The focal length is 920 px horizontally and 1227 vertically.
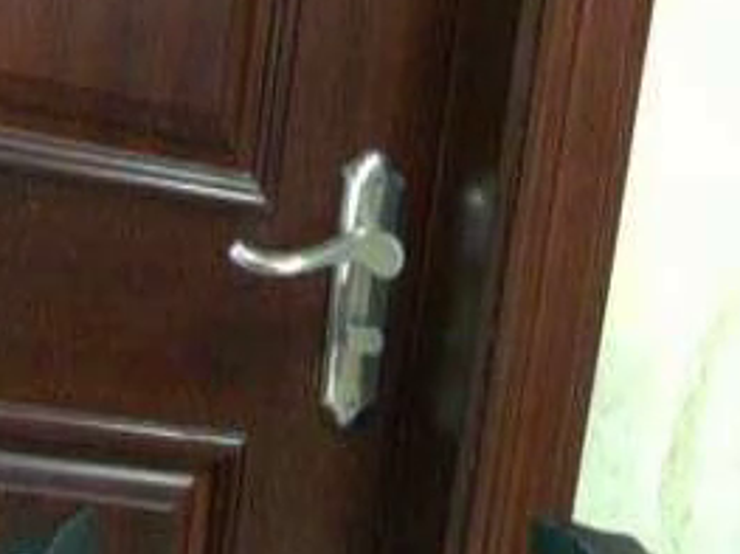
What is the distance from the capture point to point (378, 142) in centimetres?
70.2

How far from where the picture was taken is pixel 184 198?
667 millimetres

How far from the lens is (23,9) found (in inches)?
24.29

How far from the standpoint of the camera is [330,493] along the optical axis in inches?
29.08

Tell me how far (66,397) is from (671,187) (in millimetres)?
445

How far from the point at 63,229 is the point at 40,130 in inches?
2.19

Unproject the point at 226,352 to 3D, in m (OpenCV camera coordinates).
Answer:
(-0.109, 0.043, 0.696)

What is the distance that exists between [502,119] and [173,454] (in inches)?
12.11

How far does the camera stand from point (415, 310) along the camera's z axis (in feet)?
2.344

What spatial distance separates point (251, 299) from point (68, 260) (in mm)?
138

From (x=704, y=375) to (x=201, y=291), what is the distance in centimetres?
36.4

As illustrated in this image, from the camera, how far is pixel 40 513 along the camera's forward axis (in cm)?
67.3

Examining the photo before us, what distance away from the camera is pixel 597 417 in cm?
66.2

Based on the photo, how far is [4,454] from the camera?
2.162 feet

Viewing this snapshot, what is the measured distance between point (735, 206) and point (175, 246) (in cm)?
39.7

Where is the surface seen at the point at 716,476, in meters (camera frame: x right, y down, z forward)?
(0.247, 0.107, 0.695)

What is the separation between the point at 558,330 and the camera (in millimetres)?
621

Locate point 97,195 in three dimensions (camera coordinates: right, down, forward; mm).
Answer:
(-197, -45, 649)
